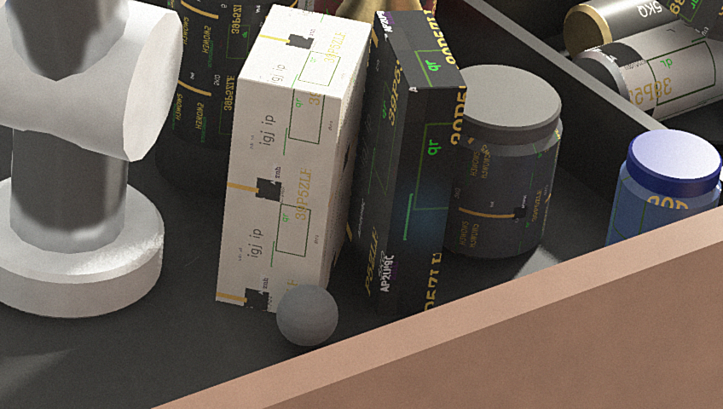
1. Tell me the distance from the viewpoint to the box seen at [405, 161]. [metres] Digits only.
1.68
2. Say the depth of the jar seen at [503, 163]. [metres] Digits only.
1.76
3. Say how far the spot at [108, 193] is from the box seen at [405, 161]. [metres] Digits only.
0.19
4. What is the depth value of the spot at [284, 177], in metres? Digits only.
1.68
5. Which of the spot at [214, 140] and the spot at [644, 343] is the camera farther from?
spot at [214, 140]
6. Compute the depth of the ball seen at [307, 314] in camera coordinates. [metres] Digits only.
1.69
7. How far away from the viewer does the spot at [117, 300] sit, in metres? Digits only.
1.71
